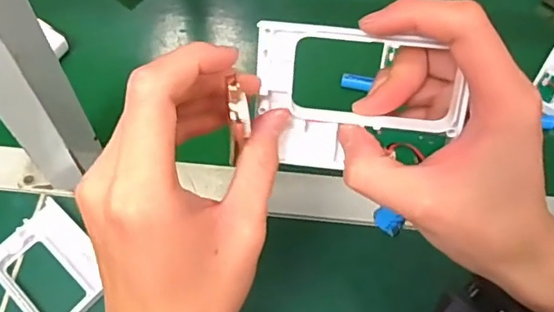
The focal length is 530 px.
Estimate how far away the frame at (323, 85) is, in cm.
23.7
